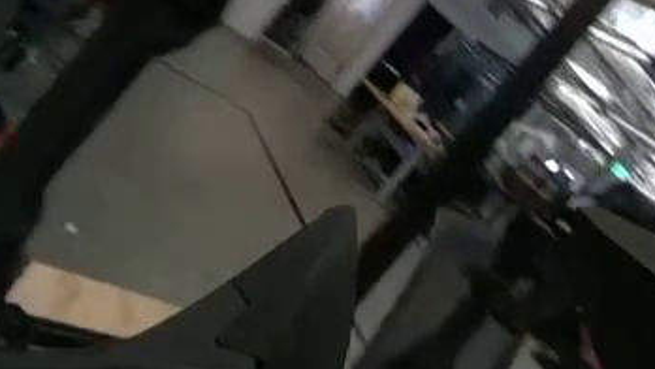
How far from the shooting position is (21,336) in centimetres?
66.5

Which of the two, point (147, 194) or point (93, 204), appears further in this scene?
point (147, 194)

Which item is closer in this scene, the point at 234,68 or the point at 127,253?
the point at 127,253

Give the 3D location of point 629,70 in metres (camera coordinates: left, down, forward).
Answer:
(-2.570, -0.961, 4.832)

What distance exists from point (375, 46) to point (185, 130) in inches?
76.39

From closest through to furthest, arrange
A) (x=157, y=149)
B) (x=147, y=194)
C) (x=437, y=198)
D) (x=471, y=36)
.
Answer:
(x=437, y=198)
(x=147, y=194)
(x=157, y=149)
(x=471, y=36)

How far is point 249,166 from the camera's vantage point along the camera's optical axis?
14.431 feet

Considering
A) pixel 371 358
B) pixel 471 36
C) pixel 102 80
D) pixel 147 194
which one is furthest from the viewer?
pixel 471 36

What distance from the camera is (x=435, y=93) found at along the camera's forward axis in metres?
5.157

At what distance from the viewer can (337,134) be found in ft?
18.544

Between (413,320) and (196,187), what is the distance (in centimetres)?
257.0

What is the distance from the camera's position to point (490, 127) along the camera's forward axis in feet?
2.222

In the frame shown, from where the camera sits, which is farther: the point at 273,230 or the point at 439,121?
the point at 439,121

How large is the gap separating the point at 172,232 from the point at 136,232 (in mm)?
227

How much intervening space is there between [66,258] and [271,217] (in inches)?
66.50

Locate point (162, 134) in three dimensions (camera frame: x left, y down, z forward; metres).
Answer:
(0.978, -0.310, 3.839)

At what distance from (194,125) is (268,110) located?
1210 mm

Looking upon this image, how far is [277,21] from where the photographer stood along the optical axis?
17.585 ft

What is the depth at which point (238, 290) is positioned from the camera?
75 mm

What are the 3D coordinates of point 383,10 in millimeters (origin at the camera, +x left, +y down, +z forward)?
(-489, -1528, 5233)

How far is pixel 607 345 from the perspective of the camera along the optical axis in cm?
8.8

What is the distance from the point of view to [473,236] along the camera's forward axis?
1270 mm

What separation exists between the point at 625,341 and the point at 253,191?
158.95 inches
